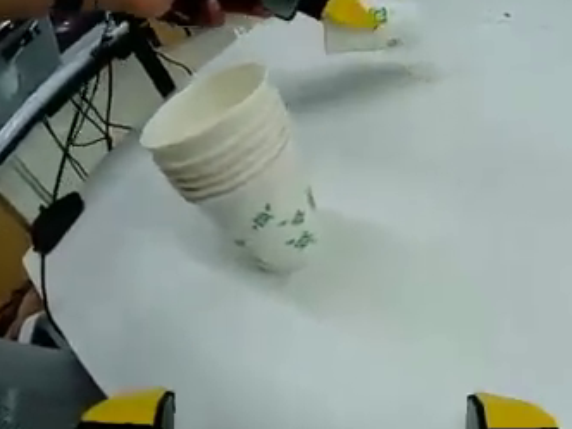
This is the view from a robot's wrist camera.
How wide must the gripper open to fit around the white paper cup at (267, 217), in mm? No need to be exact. About 54 mm
